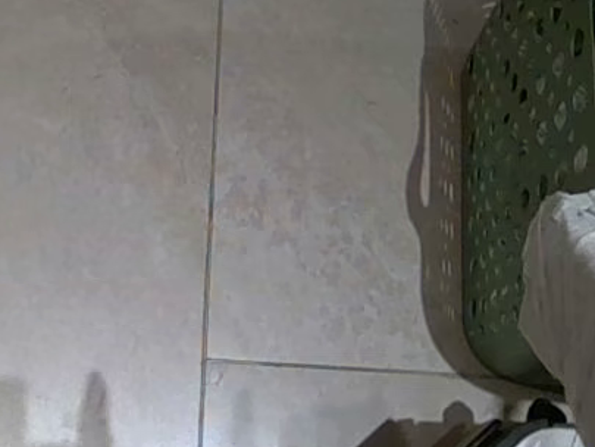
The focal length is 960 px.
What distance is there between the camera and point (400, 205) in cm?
92.7

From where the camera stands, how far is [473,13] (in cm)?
99.3

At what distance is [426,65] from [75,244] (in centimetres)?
38.4

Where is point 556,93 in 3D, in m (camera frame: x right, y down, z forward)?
(0.172, -0.088, 0.690)

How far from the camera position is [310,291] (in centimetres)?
88.9

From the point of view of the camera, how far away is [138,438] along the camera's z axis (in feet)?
2.71

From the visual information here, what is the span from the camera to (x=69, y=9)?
0.92m

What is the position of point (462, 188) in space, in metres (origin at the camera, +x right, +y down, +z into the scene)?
(0.147, -0.032, 0.919)

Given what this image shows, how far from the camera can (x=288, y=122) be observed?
36.65 inches

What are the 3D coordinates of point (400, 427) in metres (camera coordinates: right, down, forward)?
(0.087, 0.180, 0.869)

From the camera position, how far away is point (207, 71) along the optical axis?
36.65 inches

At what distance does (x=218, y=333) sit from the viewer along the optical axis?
2.834 feet

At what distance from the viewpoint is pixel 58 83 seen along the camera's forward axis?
901 mm

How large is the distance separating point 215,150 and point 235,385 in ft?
0.73

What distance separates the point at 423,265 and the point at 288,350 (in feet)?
0.49

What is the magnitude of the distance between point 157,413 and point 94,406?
0.06m

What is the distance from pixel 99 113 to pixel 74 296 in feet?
0.58
